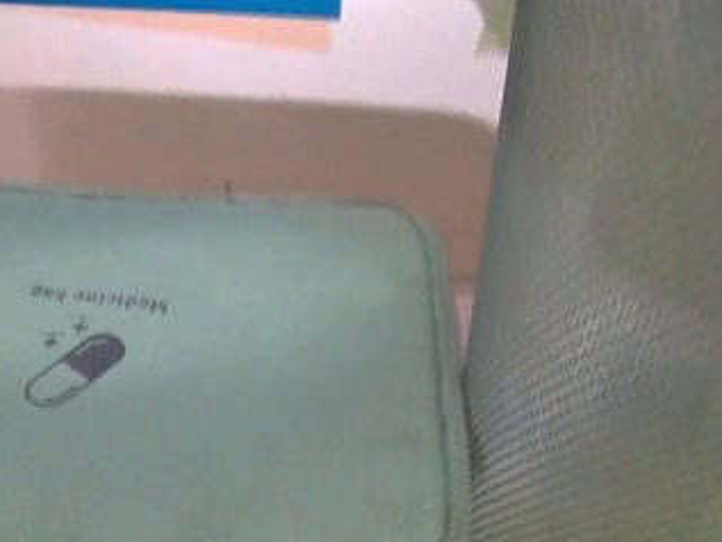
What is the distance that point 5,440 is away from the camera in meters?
0.25

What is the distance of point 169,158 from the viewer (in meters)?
0.51

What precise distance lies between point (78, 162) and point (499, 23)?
0.34 meters

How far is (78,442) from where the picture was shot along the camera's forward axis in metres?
0.26

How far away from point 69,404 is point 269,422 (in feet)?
0.21

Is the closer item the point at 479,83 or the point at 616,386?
the point at 616,386

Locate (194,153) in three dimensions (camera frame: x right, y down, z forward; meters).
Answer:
(-0.094, -0.066, 0.507)

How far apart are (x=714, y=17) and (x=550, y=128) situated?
0.167ft

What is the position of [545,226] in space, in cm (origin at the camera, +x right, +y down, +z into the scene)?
(4.2, -1.0, 22.1)

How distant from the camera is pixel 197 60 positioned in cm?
47.8

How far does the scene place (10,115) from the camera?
497 millimetres

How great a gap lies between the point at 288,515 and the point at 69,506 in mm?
61

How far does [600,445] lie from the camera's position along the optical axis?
0.22m

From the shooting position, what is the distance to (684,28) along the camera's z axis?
0.555ft

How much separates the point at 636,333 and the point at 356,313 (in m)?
0.14

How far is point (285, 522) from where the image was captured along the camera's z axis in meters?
0.24

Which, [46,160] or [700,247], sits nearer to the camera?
[700,247]

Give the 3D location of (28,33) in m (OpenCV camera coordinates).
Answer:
(-0.177, -0.127, 0.472)

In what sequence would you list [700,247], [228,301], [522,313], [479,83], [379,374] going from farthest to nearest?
[479,83] > [228,301] > [379,374] > [522,313] > [700,247]

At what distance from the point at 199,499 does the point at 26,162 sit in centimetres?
33.7

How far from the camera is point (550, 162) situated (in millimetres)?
214

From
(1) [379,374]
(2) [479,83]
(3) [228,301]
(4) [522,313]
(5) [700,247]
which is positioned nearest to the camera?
(5) [700,247]
